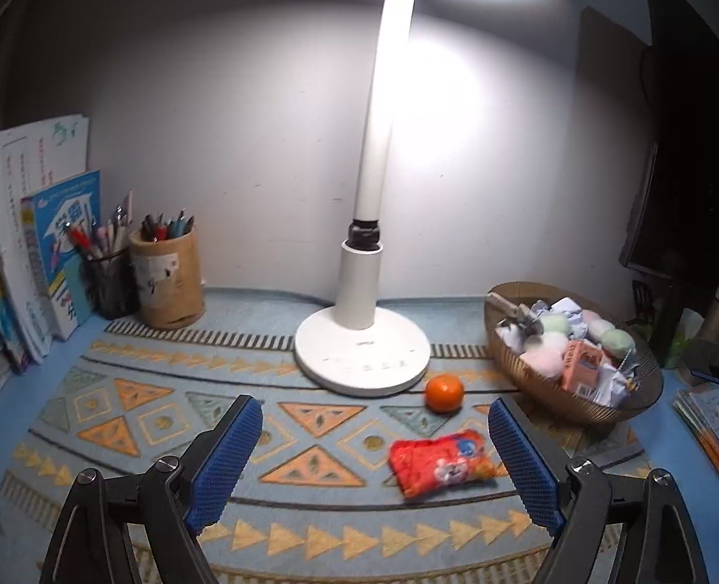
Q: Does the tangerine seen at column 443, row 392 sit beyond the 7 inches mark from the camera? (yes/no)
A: yes
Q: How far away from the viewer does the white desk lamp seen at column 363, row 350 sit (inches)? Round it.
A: 14 inches
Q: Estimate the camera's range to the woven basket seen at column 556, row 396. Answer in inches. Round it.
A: 9 inches
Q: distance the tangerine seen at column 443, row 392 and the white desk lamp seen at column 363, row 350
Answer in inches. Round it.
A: 4 inches
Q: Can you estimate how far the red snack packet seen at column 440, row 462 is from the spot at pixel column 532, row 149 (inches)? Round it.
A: 16 inches
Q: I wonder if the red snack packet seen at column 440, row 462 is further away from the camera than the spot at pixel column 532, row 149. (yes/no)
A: no
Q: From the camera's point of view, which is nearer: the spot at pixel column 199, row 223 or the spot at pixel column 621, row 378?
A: the spot at pixel column 621, row 378
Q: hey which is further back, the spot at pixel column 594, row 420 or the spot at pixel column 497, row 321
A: the spot at pixel column 497, row 321
